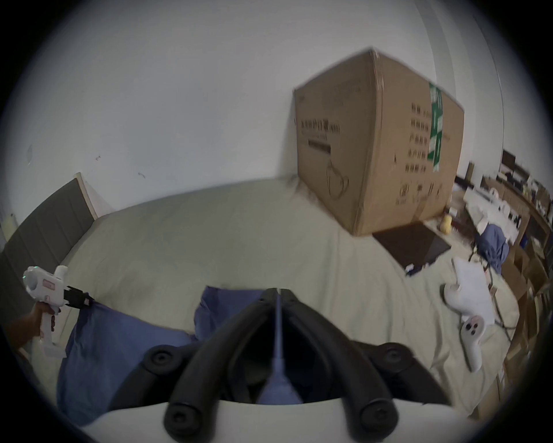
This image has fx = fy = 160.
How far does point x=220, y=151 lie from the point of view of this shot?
0.786 meters
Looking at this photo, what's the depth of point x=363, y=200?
0.371 meters
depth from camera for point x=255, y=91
0.654 meters
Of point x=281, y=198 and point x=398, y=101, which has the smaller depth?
point x=398, y=101
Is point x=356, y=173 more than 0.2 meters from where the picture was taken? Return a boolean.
true
